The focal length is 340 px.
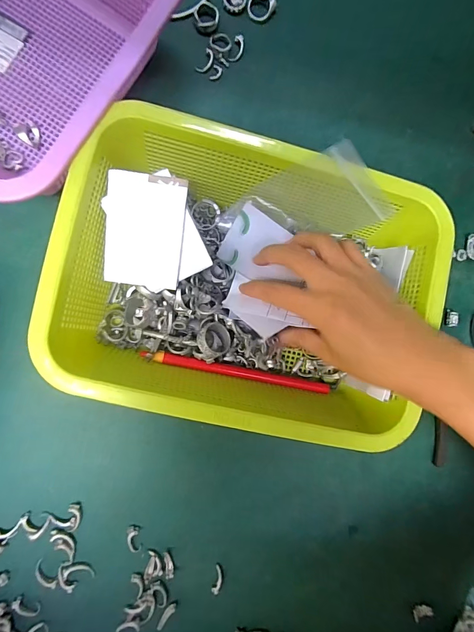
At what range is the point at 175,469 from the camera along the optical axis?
29.3 cm

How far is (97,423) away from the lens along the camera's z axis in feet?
0.94

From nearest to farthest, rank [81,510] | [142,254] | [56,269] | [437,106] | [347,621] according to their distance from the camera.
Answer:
[56,269], [142,254], [81,510], [347,621], [437,106]

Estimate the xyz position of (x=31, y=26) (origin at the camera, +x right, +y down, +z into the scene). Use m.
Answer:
(-0.171, -0.241, 0.284)

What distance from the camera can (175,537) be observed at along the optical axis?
28.7 centimetres

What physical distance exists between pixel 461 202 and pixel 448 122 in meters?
0.08

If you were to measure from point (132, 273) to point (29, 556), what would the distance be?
0.23 m

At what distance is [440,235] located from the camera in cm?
24.9

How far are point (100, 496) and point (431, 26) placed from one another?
1.792 feet

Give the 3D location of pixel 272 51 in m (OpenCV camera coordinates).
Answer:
(0.033, -0.245, 0.317)

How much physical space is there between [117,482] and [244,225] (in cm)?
23.8

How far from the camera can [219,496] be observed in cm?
29.4

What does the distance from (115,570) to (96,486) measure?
6.6 centimetres

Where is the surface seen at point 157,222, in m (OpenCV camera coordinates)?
(-0.057, -0.067, 0.246)

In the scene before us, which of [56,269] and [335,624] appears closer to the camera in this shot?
[56,269]

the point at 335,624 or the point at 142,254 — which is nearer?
the point at 142,254

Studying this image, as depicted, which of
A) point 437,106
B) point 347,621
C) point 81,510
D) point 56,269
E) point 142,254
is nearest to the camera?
point 56,269

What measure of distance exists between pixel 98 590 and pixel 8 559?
74 millimetres

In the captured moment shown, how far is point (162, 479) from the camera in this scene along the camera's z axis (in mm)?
291

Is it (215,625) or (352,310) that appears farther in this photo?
(215,625)

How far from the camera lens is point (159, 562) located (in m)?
0.28

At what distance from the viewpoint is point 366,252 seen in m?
0.29

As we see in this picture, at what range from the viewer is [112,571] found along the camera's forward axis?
27.6 centimetres
